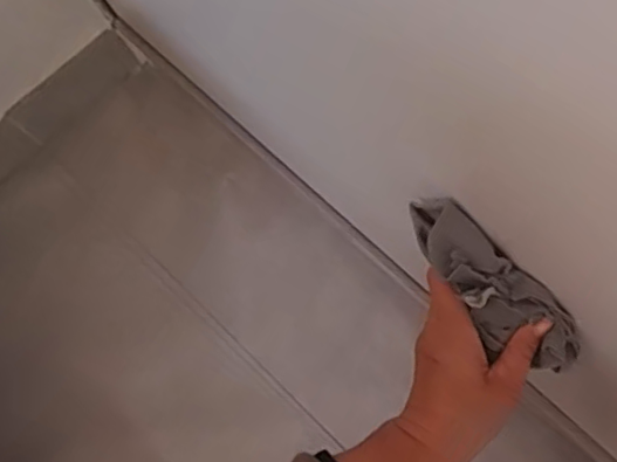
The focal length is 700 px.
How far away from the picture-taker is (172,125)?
103.8 centimetres

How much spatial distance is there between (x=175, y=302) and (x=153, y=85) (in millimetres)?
322

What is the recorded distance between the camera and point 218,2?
879 millimetres

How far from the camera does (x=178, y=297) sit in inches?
38.69

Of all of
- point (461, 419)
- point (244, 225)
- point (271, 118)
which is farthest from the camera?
point (244, 225)

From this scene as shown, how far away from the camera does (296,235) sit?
0.97 meters

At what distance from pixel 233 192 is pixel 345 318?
0.24m

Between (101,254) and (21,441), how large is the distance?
25.9 centimetres

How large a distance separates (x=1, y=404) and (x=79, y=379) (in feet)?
0.32

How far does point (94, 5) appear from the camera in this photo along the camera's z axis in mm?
962

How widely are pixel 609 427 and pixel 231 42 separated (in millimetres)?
650

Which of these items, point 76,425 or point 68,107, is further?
point 68,107

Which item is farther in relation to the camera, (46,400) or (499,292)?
(46,400)

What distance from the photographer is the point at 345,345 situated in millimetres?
909

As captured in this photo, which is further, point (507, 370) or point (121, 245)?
point (121, 245)

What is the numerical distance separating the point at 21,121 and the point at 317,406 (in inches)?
21.96

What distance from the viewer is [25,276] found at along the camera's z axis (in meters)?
1.00

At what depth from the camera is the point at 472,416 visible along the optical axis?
43.3 cm

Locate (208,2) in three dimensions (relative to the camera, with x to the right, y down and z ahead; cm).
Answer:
(-11.7, -27.6, 87.9)

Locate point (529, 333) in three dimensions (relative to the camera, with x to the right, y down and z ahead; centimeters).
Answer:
(14.5, 6.8, 44.4)

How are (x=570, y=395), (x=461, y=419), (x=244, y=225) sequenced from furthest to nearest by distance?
(x=244, y=225) → (x=570, y=395) → (x=461, y=419)

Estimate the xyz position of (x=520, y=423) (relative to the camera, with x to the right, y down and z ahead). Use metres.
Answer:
(0.251, 0.230, 0.801)

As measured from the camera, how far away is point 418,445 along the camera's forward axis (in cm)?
42.8
